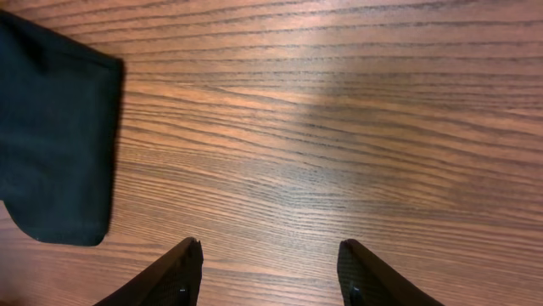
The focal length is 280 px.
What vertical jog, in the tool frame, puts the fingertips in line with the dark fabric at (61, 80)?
up: 1.2 inches
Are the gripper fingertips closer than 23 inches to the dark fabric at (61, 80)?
yep
